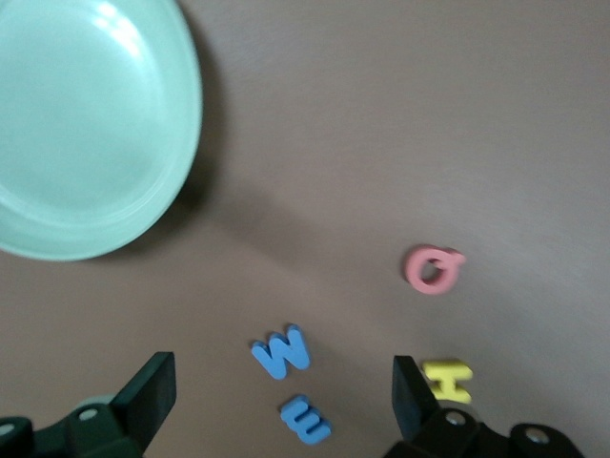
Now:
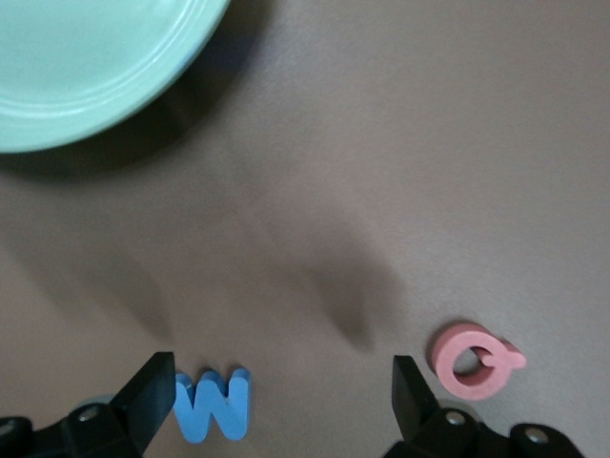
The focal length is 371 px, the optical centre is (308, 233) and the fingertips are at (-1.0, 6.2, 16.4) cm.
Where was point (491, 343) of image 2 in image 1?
[440, 255]
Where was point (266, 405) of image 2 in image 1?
[316, 342]
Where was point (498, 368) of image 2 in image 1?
[450, 268]
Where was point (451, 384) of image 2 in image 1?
[422, 287]
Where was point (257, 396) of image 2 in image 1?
[309, 338]
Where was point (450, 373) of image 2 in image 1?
[419, 281]
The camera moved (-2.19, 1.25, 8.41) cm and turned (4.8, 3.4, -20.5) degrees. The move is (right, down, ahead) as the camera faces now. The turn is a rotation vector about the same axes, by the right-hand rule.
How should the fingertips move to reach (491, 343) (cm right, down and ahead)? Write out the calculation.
In image 1: (440, 255)
Lens distortion: small
Without the rotation = (440, 255) rotated by (-4.8, -3.4, 20.5) degrees = (396, 326)
Disparity in x = 396 − 491 = -95 px
Pixels from centre = 396 − 308 = 88 px
Depth = (focal length × move right − pixels from centre × move ahead) ÷ disparity = (371 × (-2.19) − 88 × 8.41) ÷ (-95) = (-812.49 − 740.08) ÷ (-95) = -1552.57 ÷ (-95) = 16.3 cm
Right of the camera = (x − centre x) × depth ÷ focal length = (491 − 308) × 16.3 ÷ 371 = 8.0 cm
Down from the camera = (y − centre y) × depth ÷ focal length = (343 − 233) × 16.3 ÷ 371 = 4.8 cm
From the fingertips = (right, down, depth) − fingertips = (8.0, 4.8, 16.3) − (-1.0, 6.2, 16.4) = (9.0, -1.4, -0.1) cm
Is that point where the fingertips would close? no
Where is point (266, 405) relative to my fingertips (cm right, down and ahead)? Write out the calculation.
In image 1: (316, 342)
Lens distortion: small
Without the rotation = (316, 342) rotated by (-4.8, -3.4, 20.5) degrees = (249, 368)
Disparity in y = 368 − 405 = -37 px
Pixels from centre = 368 − 233 = 135 px
Depth = (focal length × move down − pixels from centre × move ahead) ÷ disparity = (371 × 1.25 − 135 × 8.41) ÷ (-37) = (463.75 − 1135.35) ÷ (-37) = -671.6 ÷ (-37) = 18.2 cm
Right of the camera = (x − centre x) × depth ÷ focal length = (266 − 308) × 18.2 ÷ 371 = -2.1 cm
Down from the camera = (y − centre y) × depth ÷ focal length = (405 − 233) × 18.2 ÷ 371 = 8.4 cm
From the fingertips = (right, down, depth) − fingertips = (-2.1, 8.4, 18.2) − (-1.0, 6.2, 16.4) = (-1.1, 2.2, 1.8) cm
Is that point where the fingertips would close? no
